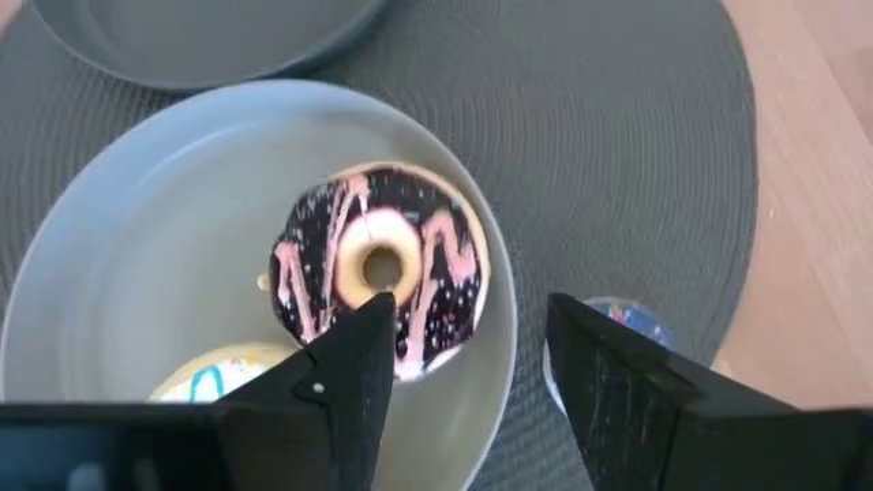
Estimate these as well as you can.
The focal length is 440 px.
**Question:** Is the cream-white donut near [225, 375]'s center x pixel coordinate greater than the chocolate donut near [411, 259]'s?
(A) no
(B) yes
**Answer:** (A) no

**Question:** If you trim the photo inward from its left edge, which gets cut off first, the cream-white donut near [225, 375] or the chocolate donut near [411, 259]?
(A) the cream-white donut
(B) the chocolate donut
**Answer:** (A) the cream-white donut

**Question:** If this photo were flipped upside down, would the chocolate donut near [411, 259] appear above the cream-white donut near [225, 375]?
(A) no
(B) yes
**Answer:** (A) no

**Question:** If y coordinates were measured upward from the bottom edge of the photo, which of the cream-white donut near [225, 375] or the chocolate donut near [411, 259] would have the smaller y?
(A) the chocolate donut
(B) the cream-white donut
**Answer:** (B) the cream-white donut

